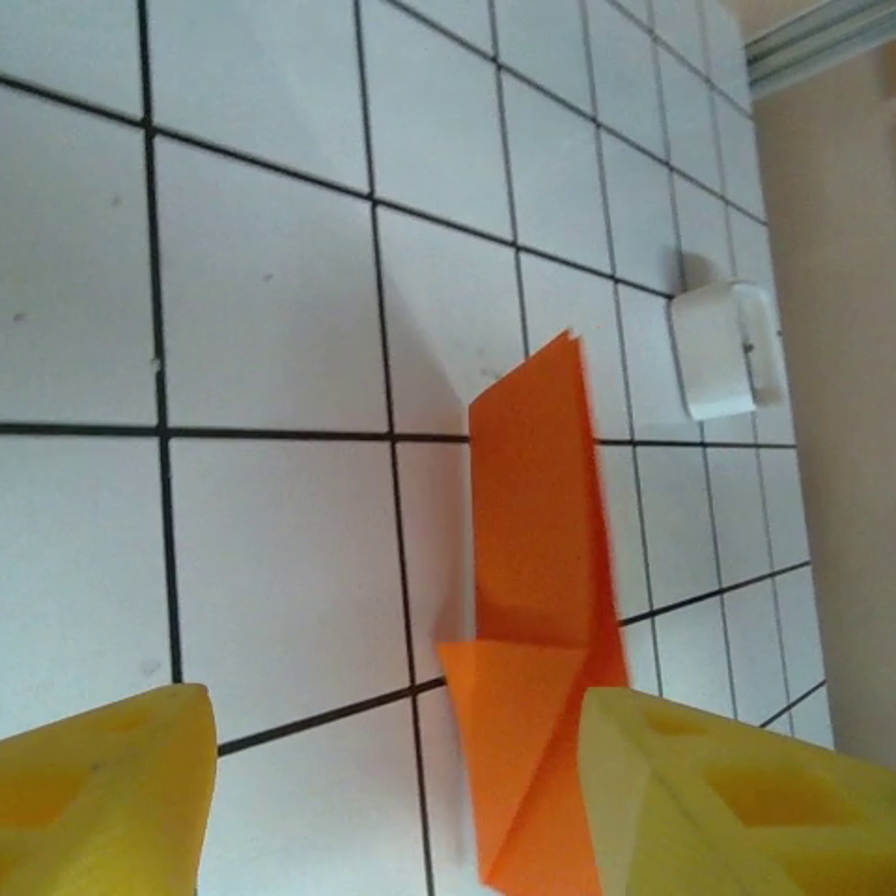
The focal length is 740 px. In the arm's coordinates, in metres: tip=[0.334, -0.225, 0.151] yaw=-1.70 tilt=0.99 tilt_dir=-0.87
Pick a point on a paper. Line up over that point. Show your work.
Paper: at (536, 562)
Going straight down, the gripper lands at: (8, 662)
Error right in the picture ≈ 0.164 m
Error up in the picture ≈ 0.029 m
Picture right, in the arm's axes = (cos(yaw), sin(yaw)) = (cos(-1.70), sin(-1.70)) = (-0.129, -0.992)
Picture up, in the arm's axes = (-sin(yaw), cos(yaw)) = (0.992, -0.129)
Move = error right × picture right + error up × picture up = 0.164 × (-0.129, -0.992) + 0.029 × (0.992, -0.129) = (0.008, -0.166) m
New position = tip + move = (0.334, -0.225) + (0.008, -0.166) = (0.342, -0.391) m
Length of the move = √(0.008² + (-0.166)²) = 0.166 m
Lined up to begin with (within 0.02 m)? 0.166 ≥ 0.02, so no
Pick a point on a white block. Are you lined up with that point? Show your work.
White block: at (717, 353)
Going straight down, the gripper lands at: (8, 662)
Error right in the picture ≈ 0.401 m
Error up in the picture ≈ 0.172 m
Picture right, in the arm's axes = (cos(yaw), sin(yaw)) = (cos(-1.70), sin(-1.70)) = (-0.129, -0.992)
Picture up, in the arm's axes = (-sin(yaw), cos(yaw)) = (0.992, -0.129)
Move = error right × picture right + error up × picture up = 0.401 × (-0.129, -0.992) + 0.172 × (0.992, -0.129) = (0.119, -0.420) m
New position = tip + move = (0.334, -0.225) + (0.119, -0.420) = (0.453, -0.645) m
Length of the move = √(0.119² + (-0.420)²) = 0.437 m
Lined up (within 0.02 m)? 0.437 ≥ 0.02, so no
